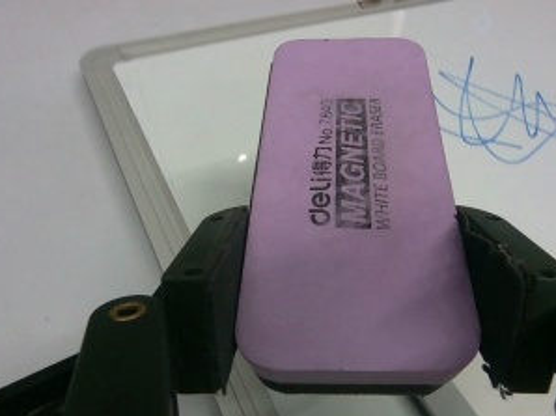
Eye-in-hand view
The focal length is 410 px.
1. How wide is the purple eraser from the gripper's point of view?
1: 5 cm
2: 7 cm
3: 3 cm
4: 12 cm
1: 5 cm
2. What's the straight distance from the purple eraser at pixel 357,312 over to the blue scribble at pixel 487,110?
1: 172 cm
2: 45 cm
3: 88 cm
4: 23 cm
4: 23 cm
3. the depth at the blue scribble?
1: 26 cm
2: 44 cm
1: 26 cm
